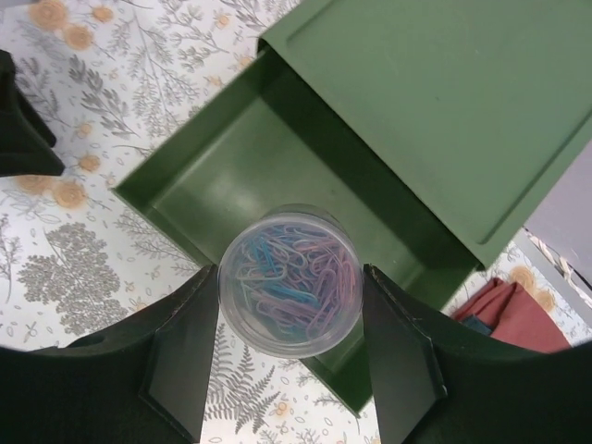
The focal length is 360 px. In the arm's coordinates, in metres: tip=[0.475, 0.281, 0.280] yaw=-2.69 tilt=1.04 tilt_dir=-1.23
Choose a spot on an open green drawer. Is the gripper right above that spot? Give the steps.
Open green drawer: pixel (231, 166)
Where the gripper would land: (293, 272)
Error right in the image ≈ -0.026 m
Error up in the image ≈ 0.078 m
Image right, in the arm's axes = (cos(yaw), sin(yaw)) = (cos(-2.69), sin(-2.69)) = (-0.900, -0.436)
Image up, in the arm's axes = (-sin(yaw), cos(yaw)) = (0.436, -0.900)
Move = error right * image right + error up * image up = -0.026 * (-0.900, -0.436) + 0.078 * (0.436, -0.900) = (0.057, -0.059) m
New position = tip + move = (0.475, 0.281) + (0.057, -0.059) = (0.532, 0.222) m
Length of the move = sqrt(0.057^2 + (-0.059)^2) = 0.082 m
Lined up (within 0.02 m)? 0.082 >= 0.02, so no
